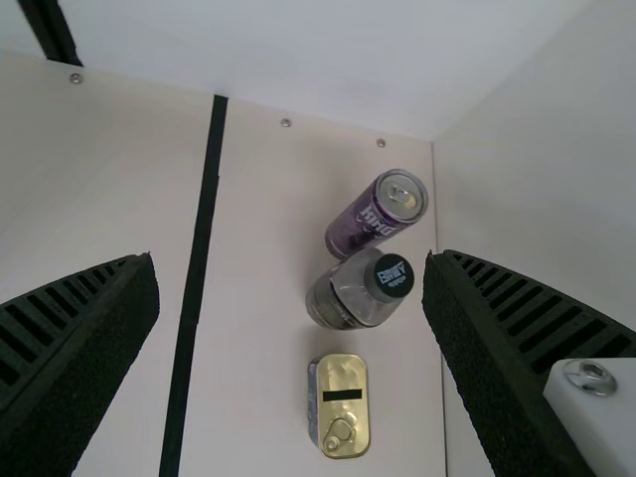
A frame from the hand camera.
**From this view, does the purple can at pixel (394, 203) appear wider than 10 cm?
A) No B) Yes**
A

**In terms of the image's left and right, which way does the bottle at pixel (359, 293) go to reach the black strip at pixel (56, 42)?
A) left B) right**
A

**Horizontal direction for moving the black strip at pixel (56, 42) to the purple can at pixel (394, 203)? (left/right)
A) right B) left**
A

**Picture-wise, does getting the bottle at pixel (359, 293) to the purple can at pixel (394, 203) require moving it down or up?
A) up B) down**
A

